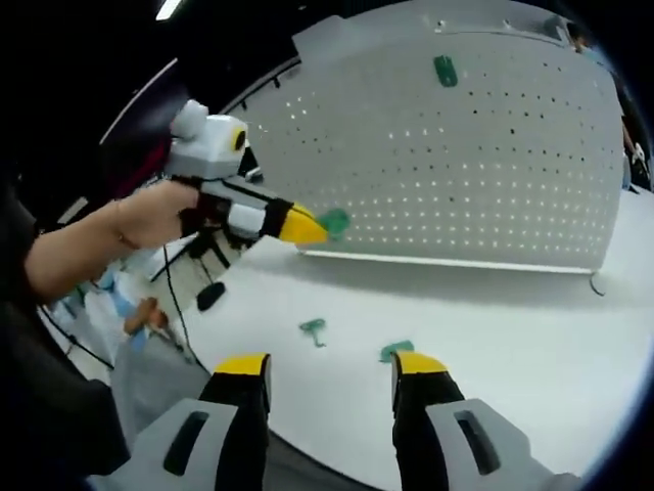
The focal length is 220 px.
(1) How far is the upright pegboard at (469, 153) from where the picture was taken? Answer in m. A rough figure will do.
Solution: 0.23 m.
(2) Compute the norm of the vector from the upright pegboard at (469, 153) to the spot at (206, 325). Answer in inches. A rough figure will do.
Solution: 24 in.
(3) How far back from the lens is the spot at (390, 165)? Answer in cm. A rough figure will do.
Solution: 30 cm.
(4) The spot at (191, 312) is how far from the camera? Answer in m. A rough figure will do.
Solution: 0.49 m.
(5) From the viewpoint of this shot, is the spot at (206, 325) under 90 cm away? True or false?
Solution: True.
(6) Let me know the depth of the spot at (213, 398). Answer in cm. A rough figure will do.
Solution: 5 cm.
